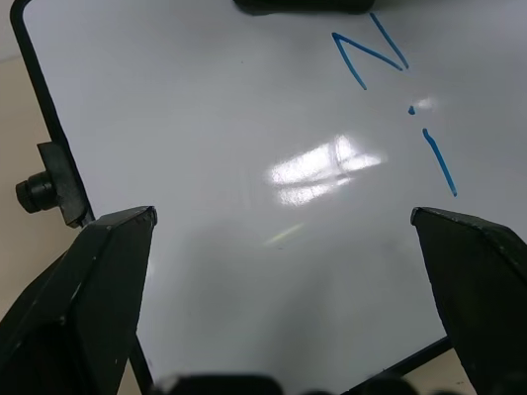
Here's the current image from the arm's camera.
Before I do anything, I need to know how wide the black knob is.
0.014 meters

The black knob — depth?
0.142 meters

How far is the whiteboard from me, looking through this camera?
0.157 meters

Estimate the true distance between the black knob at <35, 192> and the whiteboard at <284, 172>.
0.094 meters

